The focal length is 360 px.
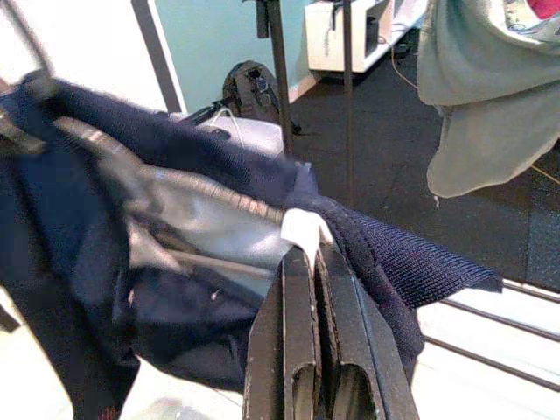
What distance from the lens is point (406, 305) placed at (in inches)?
4.36

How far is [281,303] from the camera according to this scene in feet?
0.255

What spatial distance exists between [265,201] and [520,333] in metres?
0.951

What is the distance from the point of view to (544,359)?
30.69 inches

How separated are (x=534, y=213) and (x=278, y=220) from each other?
4.106 ft

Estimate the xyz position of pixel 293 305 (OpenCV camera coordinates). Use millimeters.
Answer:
(3, 22, 76)

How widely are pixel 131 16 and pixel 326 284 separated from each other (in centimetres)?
126.2

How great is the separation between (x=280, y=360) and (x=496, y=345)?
37.50 inches

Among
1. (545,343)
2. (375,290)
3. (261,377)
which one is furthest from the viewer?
(545,343)

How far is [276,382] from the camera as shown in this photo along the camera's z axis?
63mm

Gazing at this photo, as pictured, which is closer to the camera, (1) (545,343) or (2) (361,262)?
(2) (361,262)

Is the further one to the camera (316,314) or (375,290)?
(375,290)

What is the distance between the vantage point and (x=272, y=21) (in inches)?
19.94

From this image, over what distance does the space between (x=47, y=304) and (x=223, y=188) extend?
150mm

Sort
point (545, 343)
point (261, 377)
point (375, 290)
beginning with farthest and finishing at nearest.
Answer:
point (545, 343) > point (375, 290) > point (261, 377)

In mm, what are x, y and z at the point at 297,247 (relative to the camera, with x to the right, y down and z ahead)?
(5, 12, 95)

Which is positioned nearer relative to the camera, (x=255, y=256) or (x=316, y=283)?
(x=316, y=283)

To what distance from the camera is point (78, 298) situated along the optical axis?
20.2cm

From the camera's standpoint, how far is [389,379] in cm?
6.4

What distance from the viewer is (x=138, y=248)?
18.0 cm

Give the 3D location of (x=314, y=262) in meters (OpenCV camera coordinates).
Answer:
(0.009, 0.015, 0.090)

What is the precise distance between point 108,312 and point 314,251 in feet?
0.540

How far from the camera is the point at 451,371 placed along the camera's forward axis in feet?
2.572
